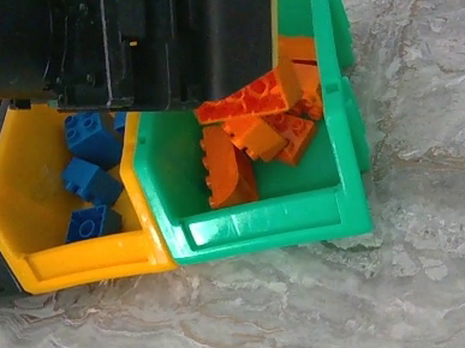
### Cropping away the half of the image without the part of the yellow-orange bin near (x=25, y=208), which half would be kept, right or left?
Left.

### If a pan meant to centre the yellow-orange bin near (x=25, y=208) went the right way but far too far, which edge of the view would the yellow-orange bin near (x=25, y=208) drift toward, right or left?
Right.

